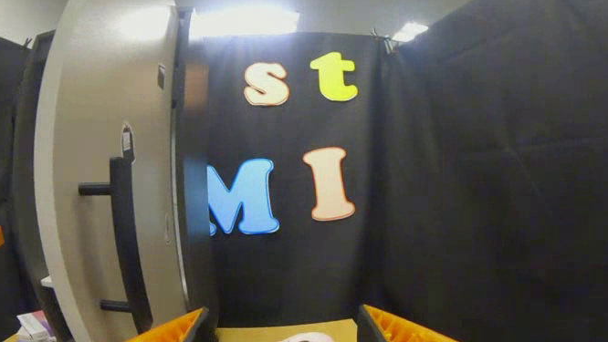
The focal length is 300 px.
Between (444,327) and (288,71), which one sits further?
(288,71)

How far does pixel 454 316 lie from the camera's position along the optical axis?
2.052 feet

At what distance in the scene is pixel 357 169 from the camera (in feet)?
3.287

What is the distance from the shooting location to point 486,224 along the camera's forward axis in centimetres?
62.0

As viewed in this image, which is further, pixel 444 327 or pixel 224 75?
pixel 224 75

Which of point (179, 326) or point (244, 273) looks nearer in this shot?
point (179, 326)

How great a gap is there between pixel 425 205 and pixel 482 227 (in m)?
0.219

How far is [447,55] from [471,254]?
2.238 feet

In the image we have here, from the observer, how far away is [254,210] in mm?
929

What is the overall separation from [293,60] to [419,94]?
51.4 cm

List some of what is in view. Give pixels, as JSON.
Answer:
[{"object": "door handle", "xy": [124, 239]}]

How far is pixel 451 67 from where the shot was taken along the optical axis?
781mm

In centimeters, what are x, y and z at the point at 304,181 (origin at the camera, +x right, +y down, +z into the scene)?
(0.2, 3.8, 97.5)

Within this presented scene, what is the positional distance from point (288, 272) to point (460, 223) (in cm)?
55.8

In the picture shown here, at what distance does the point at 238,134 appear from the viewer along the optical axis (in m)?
0.983

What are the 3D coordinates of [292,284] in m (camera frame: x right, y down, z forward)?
(-0.033, 0.419, 0.891)

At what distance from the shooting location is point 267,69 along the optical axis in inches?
42.21

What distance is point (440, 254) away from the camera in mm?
736
